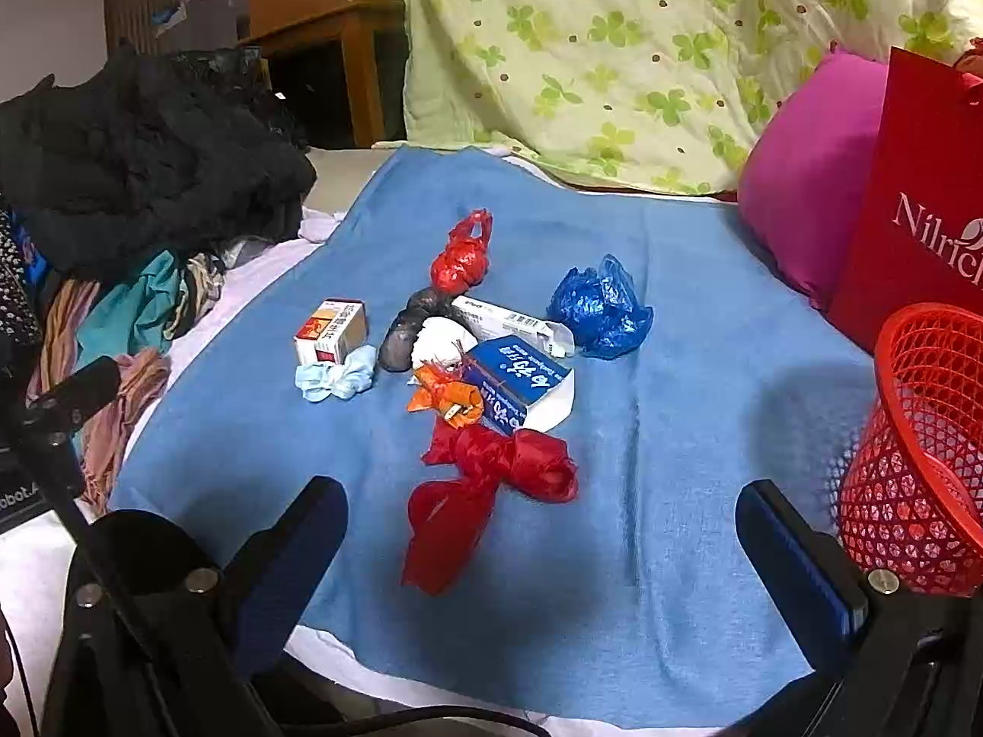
[request] The small medicine box at (329,332) is how far from the camera? Round it. Write numbers in words.
[reply] forty-two centimetres
[request] The pale blue wad at (336,378) is how far from the camera? Round it. Write numbers in words.
[reply] forty centimetres
[request] The blue box at (519,381) is how far from the camera? Round it. Write numbers in words.
[reply] thirty-seven centimetres
[request] The blue bag at (599,305) is how far from the camera? Round it. Write numbers in words.
[reply] forty-two centimetres
[request] The knotted red bag at (462,260) is how far from the camera? Round it. Write numbers in words.
[reply] fifty-four centimetres
[request] The white wad at (439,339) is how far from the camera? Round it. Write numbers in words.
[reply] forty-three centimetres
[request] The orange wrapper at (447,397) and the pink pillow at (805,195): which one is nearer to the camera?
[reply] the orange wrapper
